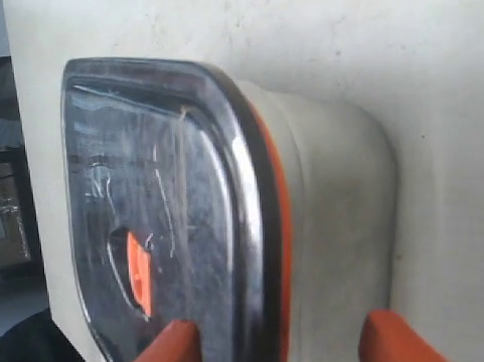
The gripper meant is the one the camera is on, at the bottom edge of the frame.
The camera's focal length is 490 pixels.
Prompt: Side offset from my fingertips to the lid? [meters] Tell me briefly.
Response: 0.035 meters left, approximately.

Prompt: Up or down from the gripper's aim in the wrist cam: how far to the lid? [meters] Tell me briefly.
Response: Jog 0.020 meters up.

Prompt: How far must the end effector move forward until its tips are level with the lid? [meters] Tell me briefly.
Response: Approx. 0.053 meters.

